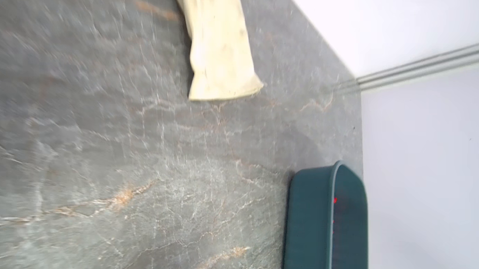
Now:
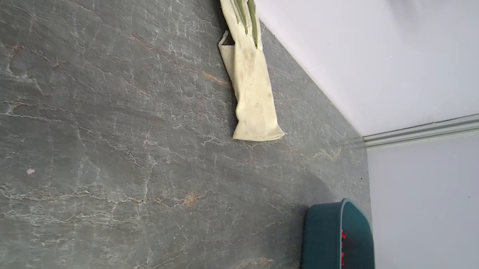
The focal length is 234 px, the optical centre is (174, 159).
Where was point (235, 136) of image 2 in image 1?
[193, 95]
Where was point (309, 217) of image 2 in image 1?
[294, 187]
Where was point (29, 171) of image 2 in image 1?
out of view
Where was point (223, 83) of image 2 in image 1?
[170, 16]
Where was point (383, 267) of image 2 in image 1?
[373, 221]
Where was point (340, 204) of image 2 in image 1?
[332, 170]
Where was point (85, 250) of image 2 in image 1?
out of view
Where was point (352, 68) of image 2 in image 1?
out of view
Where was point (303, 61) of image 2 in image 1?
out of view
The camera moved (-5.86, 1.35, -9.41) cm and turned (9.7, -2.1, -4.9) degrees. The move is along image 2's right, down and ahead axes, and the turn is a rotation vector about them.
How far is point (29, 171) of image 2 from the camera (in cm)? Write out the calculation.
Same point in image 1: out of view, so can't triangulate
Estimated depth ≈ 18.9 cm
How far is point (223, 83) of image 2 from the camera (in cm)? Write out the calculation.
Same point in image 1: (170, 16)
Lens distortion: small, but non-square pixels can throw off triangulation
Estimated depth ≈ 35.3 cm
